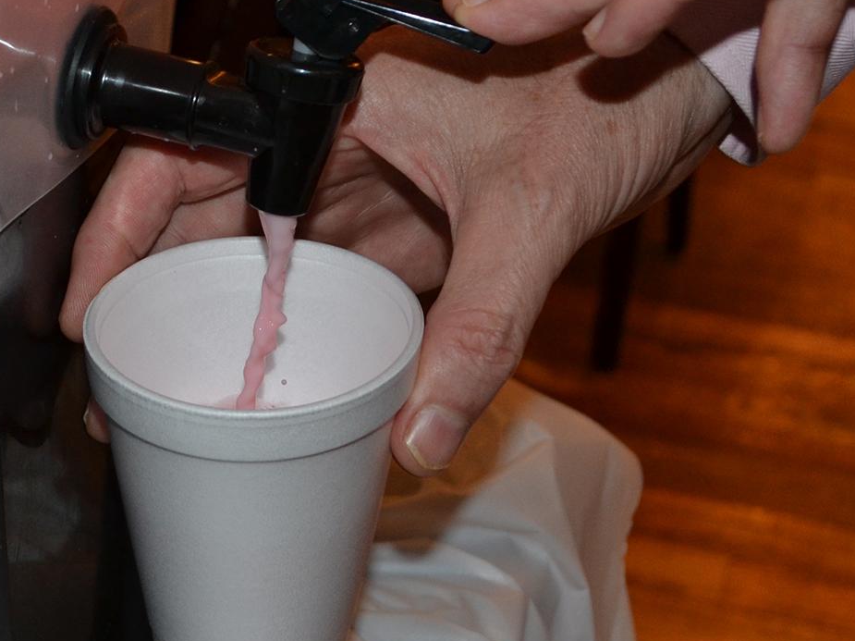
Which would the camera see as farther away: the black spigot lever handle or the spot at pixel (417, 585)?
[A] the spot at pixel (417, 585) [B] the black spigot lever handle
[A]
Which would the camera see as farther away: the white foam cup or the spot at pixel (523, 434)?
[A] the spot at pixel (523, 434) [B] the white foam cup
[A]
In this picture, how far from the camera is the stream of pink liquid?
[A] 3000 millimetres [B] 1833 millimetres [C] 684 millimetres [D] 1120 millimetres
[C]
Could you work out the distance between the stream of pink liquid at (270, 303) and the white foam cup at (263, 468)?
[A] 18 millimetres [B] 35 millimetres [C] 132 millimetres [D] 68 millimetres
[D]
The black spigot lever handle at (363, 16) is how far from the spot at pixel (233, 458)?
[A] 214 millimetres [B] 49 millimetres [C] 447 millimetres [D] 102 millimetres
[D]
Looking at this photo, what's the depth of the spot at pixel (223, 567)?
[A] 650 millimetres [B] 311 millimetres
[A]
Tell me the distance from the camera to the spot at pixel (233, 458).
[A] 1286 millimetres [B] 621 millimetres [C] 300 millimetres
[B]
